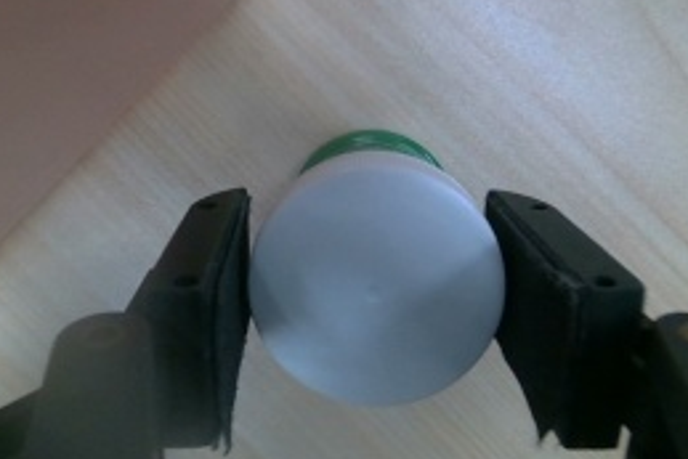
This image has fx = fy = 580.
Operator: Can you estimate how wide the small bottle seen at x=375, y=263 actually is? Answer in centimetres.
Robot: 3.8 cm
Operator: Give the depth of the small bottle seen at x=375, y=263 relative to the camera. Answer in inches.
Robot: 3.3 in
